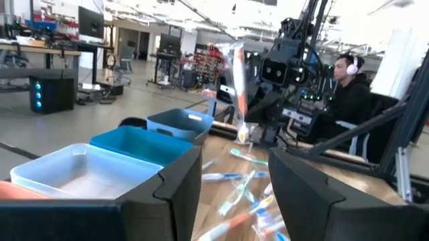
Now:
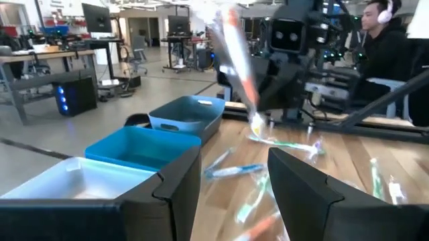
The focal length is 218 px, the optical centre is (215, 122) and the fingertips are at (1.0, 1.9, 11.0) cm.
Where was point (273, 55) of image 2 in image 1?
[262, 83]
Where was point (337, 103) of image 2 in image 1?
[303, 127]
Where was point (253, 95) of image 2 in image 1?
[244, 109]
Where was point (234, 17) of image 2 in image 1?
[241, 54]
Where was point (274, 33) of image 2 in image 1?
[265, 67]
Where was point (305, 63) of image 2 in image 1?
[285, 94]
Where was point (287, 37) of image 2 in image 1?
[274, 73]
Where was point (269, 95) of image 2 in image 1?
[255, 111]
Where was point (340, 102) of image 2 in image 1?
[306, 127]
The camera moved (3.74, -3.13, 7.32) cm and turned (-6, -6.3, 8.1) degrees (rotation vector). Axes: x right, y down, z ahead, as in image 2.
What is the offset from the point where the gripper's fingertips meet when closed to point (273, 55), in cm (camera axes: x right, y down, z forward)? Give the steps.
Same point in image 1: (262, 83)
Lens distortion: small
Corrected for the turn = (262, 83) rotated by (6, 6.3, -8.1) degrees = (281, 49)
Disparity in x = 281 - 273 = 8 px, too small to triangulate
Depth ~ 29.6 cm
Right of the camera = (x - centre x) * depth / focal length = (273 - 215) * 29.6 / 218 = 7.9 cm
Down from the camera = (y - centre y) * depth / focal length = (55 - 122) * 29.6 / 218 = -9.1 cm
From the fingertips = (right, down, depth) - fingertips = (7.9, -9.1, 29.6) - (1.0, 1.9, 11.0) = (6.9, -11.0, 18.6) cm
Would the fingertips close on that exact spot? no
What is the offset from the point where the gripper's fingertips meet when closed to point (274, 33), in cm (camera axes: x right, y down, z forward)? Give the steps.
Same point in image 1: (265, 67)
Lens distortion: small
Corrected for the turn = (265, 67) rotated by (6, 6.3, -8.1) degrees = (283, 31)
Disparity in x = 283 - 274 = 9 px, too small to triangulate
Depth ~ 27.7 cm
Right of the camera ~ 7.5 cm
Down from the camera ~ -11.5 cm
From the fingertips = (right, down, depth) - fingertips = (7.5, -11.5, 27.7) - (1.0, 1.9, 11.0) = (6.5, -13.4, 16.7) cm
Would the fingertips close on that exact spot? no
